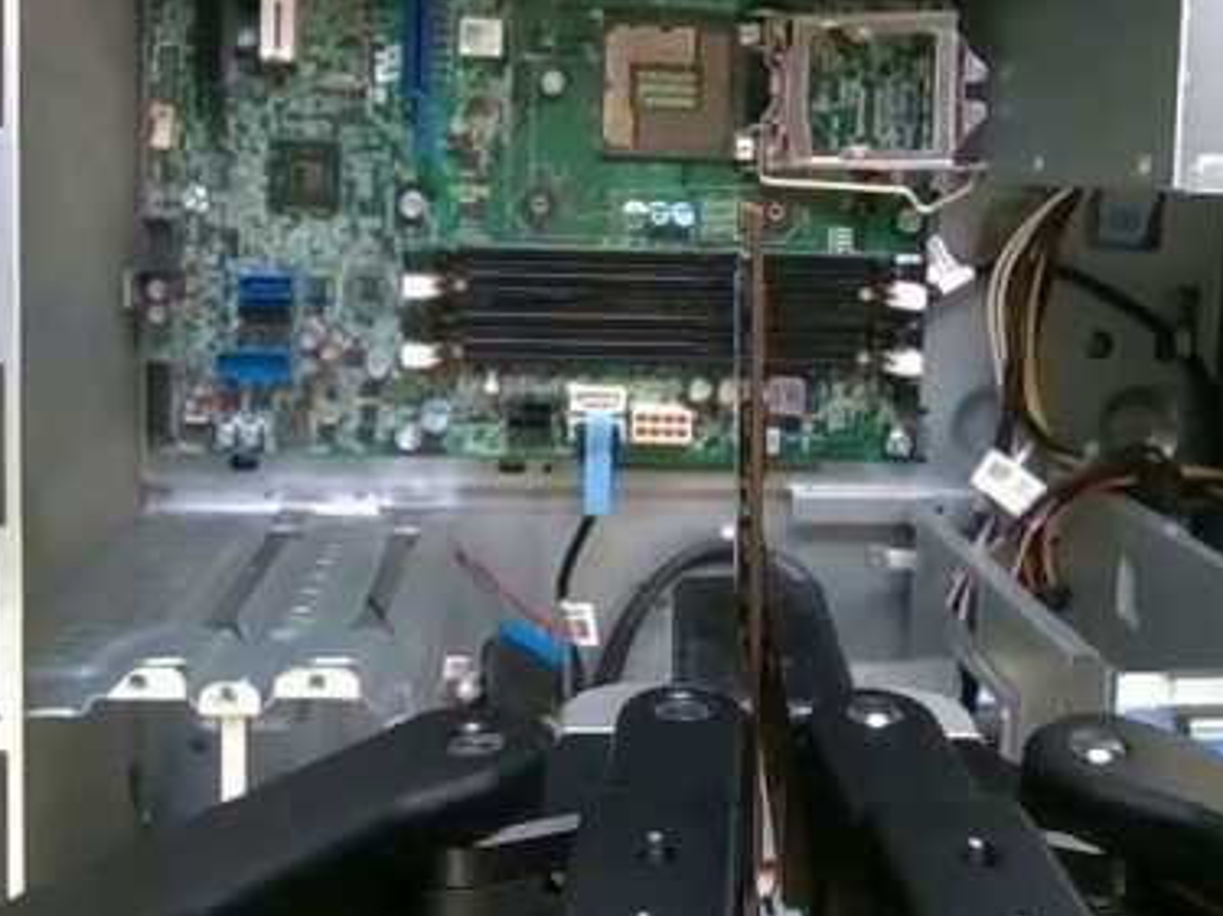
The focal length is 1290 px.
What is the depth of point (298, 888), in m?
0.091
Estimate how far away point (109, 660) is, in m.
0.277
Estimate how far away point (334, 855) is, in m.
0.093
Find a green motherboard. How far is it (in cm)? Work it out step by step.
Position in the image: (464, 158)
Edge pixels: (147, 52), (952, 83)
Size in the image = sqrt((952 - 147)**2 + (83 - 52)**2) = 806 px
True size ~ 24.2 cm
Distance = focal length * true size / size in the image = 1290 * 24.2 / 806 = 38.7 cm
